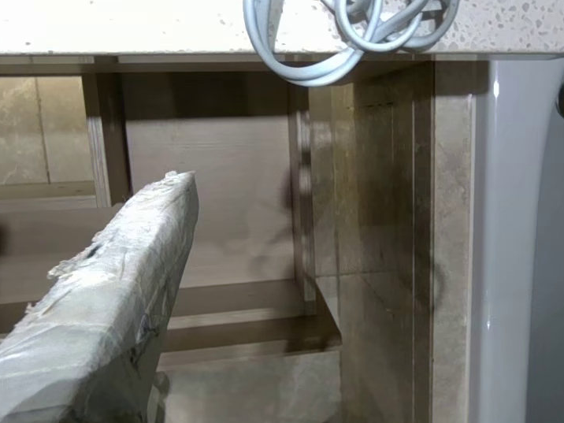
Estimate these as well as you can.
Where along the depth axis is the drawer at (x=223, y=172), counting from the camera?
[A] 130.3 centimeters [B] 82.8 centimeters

[B]

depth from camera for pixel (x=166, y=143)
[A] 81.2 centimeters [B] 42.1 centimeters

[A]

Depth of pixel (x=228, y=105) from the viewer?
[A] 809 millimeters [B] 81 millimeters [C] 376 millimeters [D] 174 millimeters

[A]

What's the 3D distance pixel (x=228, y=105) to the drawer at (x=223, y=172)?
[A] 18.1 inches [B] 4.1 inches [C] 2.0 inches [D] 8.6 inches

[B]

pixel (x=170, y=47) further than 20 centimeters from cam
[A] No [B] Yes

[B]

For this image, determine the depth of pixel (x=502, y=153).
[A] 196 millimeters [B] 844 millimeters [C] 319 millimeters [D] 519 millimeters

[D]

